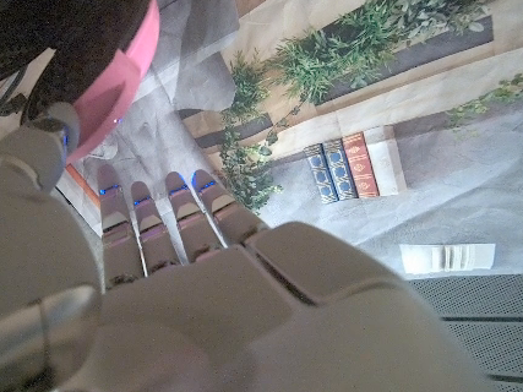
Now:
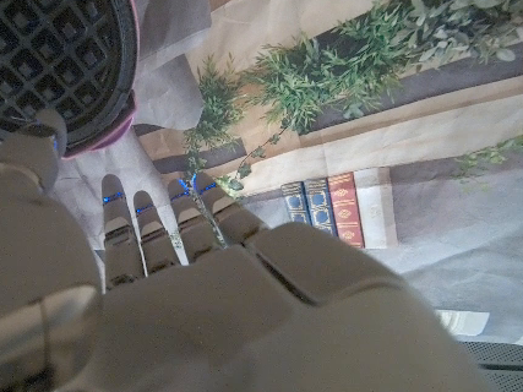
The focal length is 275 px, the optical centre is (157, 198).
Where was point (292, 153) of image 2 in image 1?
[310, 121]
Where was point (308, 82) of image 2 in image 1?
[319, 63]
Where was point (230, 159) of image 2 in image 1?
[260, 130]
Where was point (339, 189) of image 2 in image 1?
[353, 146]
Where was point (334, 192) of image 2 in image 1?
[349, 150]
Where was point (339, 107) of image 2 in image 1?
[347, 80]
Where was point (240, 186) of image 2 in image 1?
[269, 152]
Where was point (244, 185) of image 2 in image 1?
[272, 151]
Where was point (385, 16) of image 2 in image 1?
[376, 7]
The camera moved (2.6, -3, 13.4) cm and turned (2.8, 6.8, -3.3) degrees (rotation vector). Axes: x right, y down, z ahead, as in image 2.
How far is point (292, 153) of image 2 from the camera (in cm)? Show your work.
In image 1: (310, 121)
Lens distortion: small, but non-square pixels can throw off triangulation
Estimated depth ≈ 40.6 cm
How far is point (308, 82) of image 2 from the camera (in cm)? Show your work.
In image 1: (319, 63)
Lens distortion: small, but non-square pixels can throw off triangulation
Estimated depth ≈ 34.6 cm
